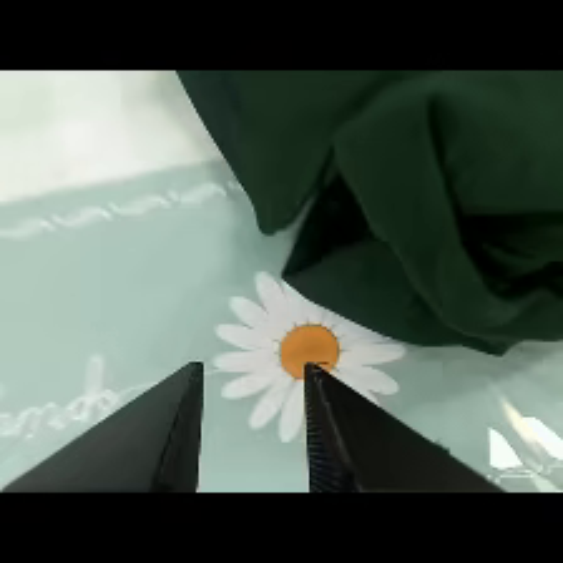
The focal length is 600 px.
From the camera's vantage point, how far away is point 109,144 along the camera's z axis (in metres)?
0.358

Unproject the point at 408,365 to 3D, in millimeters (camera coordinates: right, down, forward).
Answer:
(93, 47, 385)

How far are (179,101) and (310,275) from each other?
12.9cm

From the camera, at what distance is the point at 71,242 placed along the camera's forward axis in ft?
1.197

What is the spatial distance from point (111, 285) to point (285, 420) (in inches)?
5.46

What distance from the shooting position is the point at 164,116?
1.172 ft

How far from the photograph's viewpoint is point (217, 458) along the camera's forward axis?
1.284ft

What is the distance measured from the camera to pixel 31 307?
370 mm

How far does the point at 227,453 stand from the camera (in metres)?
0.391

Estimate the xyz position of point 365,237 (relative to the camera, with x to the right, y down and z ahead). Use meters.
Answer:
(0.062, -0.032, 0.361)

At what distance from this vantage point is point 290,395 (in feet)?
1.259

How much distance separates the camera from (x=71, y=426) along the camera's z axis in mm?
385

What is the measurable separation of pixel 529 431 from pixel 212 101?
0.951 ft

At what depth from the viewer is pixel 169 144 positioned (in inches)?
14.15

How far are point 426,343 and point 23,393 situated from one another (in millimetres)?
254

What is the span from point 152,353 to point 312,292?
0.352 ft

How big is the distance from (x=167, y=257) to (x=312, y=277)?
90mm

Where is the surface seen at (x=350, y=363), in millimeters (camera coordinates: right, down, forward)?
(56, 45, 381)
